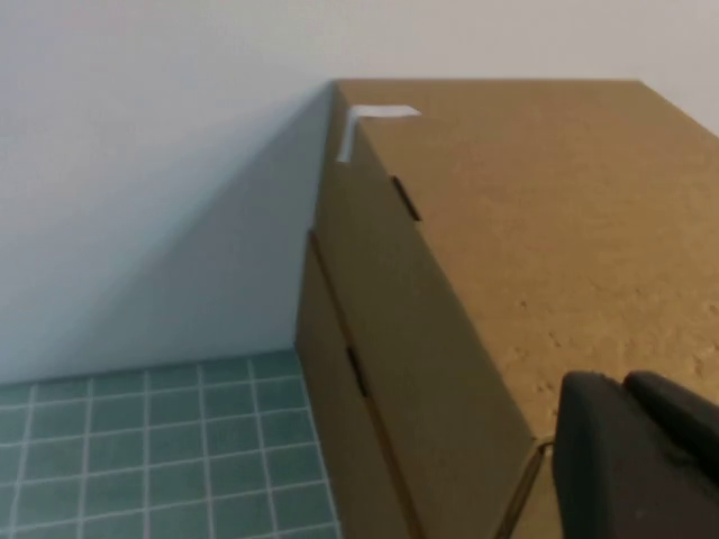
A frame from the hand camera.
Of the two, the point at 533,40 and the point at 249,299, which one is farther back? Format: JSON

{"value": "point at 249,299"}

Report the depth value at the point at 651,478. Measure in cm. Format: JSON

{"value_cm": 8.3}

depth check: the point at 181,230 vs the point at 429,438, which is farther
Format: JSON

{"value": "point at 181,230"}

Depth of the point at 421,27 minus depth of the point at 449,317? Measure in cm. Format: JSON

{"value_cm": 17.6}

